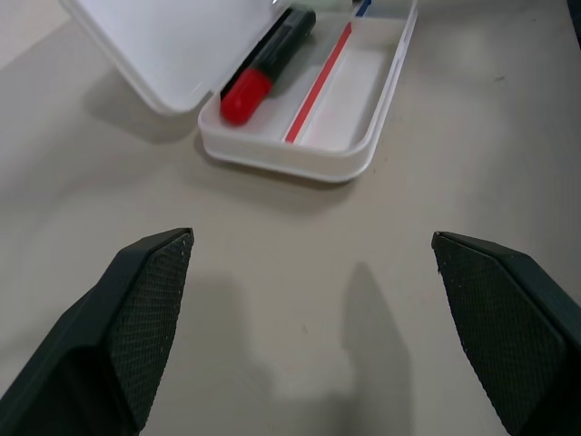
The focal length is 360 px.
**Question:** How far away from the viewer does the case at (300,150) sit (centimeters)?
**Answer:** 15.3 centimeters or so.

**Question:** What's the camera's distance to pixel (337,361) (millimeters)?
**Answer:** About 121 millimeters from the camera.

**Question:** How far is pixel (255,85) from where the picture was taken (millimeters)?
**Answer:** Estimated at 188 millimeters.

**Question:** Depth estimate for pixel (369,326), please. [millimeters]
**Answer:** 126 millimeters from the camera.

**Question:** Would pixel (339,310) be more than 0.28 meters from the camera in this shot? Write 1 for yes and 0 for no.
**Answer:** 0

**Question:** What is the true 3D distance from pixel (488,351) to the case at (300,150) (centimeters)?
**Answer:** Around 10.4 centimeters.

